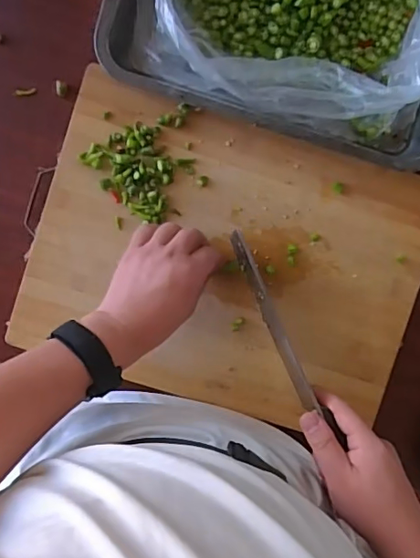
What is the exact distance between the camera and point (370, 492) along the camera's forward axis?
40.5 cm

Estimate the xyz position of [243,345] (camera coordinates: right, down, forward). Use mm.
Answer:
(35, 70, 540)

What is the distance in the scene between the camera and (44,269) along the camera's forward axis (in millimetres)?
528

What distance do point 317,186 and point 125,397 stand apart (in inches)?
11.67

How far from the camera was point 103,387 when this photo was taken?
1.362 feet

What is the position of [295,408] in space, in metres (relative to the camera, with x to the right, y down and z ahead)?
(0.089, 0.135, 0.529)

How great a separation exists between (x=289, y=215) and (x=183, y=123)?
0.471ft

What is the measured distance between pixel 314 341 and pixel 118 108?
31.3cm

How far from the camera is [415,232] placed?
541 mm

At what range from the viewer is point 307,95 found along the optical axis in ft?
1.685

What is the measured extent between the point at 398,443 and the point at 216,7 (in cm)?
51.4

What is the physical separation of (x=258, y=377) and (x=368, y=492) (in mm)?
167

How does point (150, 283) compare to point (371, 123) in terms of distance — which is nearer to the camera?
point (150, 283)

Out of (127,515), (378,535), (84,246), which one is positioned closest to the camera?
(127,515)

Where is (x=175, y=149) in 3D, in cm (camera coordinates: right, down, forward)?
(-3.5, -13.1, 53.3)

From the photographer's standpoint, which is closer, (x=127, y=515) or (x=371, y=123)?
(x=127, y=515)

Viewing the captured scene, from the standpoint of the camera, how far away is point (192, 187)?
1.757 ft

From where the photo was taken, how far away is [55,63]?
1.843ft

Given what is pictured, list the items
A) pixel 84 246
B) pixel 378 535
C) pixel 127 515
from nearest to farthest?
pixel 127 515 → pixel 378 535 → pixel 84 246

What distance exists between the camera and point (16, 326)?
53.2 centimetres

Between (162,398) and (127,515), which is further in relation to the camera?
(162,398)

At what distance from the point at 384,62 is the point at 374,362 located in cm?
31.4

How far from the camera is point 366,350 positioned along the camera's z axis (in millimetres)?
538
